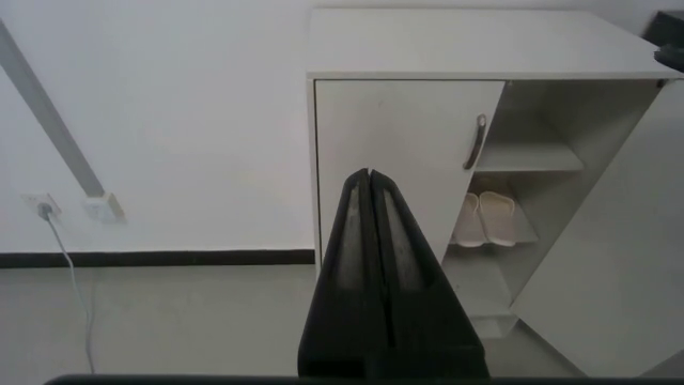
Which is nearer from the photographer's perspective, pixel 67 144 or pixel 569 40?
pixel 569 40

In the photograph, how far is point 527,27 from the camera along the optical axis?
497 millimetres

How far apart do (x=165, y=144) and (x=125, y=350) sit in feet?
1.687

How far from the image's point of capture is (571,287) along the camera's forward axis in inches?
25.03

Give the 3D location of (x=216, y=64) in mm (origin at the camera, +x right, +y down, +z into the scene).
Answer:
(-218, -231, 613)

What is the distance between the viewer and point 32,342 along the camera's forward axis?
847 mm

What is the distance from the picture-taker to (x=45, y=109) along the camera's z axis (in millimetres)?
651

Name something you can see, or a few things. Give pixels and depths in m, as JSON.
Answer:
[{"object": "closed door", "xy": [406, 160], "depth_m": 0.463}]

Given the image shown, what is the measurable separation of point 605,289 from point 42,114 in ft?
3.448

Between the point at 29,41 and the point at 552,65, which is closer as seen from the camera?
the point at 552,65

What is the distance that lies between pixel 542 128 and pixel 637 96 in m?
0.183

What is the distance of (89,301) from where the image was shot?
0.915m

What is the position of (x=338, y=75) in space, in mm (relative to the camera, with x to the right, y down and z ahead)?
(-2, -128, 371)

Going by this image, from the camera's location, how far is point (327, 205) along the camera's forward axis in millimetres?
504

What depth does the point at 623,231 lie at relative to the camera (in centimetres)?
52.6

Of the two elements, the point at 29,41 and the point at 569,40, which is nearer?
the point at 569,40

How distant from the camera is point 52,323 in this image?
2.877ft

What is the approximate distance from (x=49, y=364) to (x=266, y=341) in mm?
502
